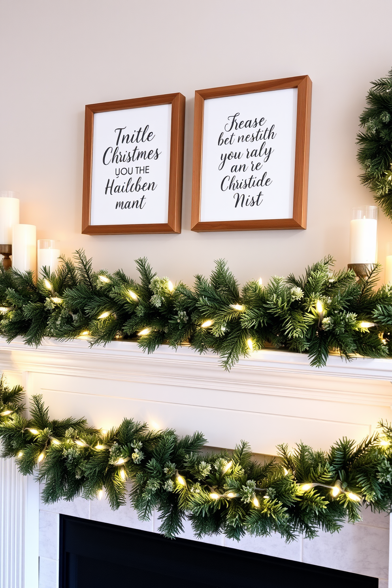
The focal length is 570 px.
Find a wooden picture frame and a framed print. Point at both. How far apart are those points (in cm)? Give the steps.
Wooden picture frame: pixel (208, 143), depth ≈ 141.1 cm
Framed print: pixel (252, 155), depth ≈ 137.7 cm
Offset in the image plane ≈ 11.1 cm
Depth offset = 141.1 − 137.7 = 3.4 cm
Distance = √(offset in the image plane² + depth offset²) = √(11.1² + 3.4²) = 11.6 cm
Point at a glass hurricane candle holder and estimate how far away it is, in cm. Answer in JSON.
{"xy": [363, 239], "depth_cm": 122.6}
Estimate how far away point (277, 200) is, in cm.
135.0
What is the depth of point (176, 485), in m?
1.328
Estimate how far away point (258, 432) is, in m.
1.378
